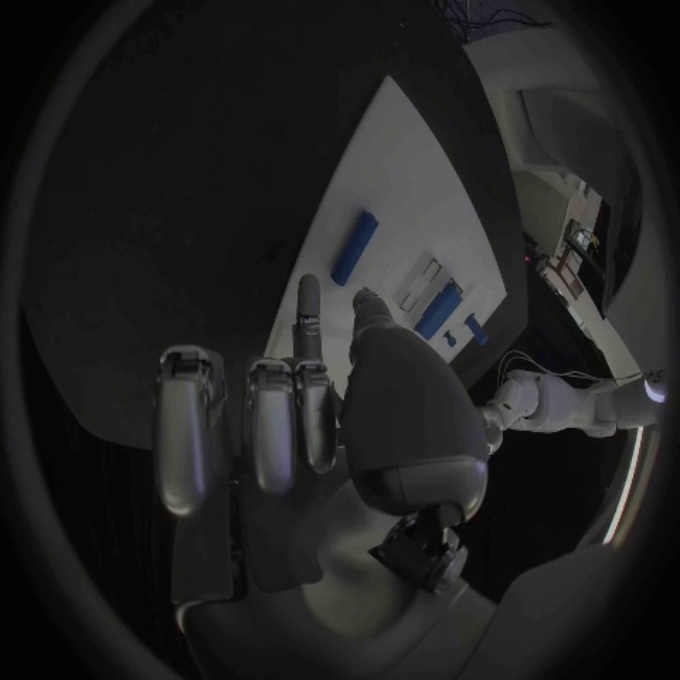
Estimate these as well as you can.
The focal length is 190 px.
(1) Tell me: the point at x=190, y=305 or the point at x=186, y=220, which is nearer the camera?
Solution: the point at x=186, y=220
(2) Does the point at x=383, y=139 lie beyond 50 millimetres of the camera? Write 1 for yes and 0 for no.
Solution: 1
(3) Please identify which of the point at x=302, y=241 and the point at x=346, y=176 is nearest the camera.
Solution: the point at x=346, y=176
(4) Hey, which is nearer the camera, the point at x=344, y=196 or the point at x=456, y=208?
Solution: the point at x=344, y=196
(5) The bar at x=356, y=245 is how far from the camera? I need it in millimeters.
Solution: roughly 141 millimetres
(6) Let me check the distance from the bar at x=356, y=245 to the point at x=190, y=305. I need it in millimeters.
Solution: roughly 151 millimetres
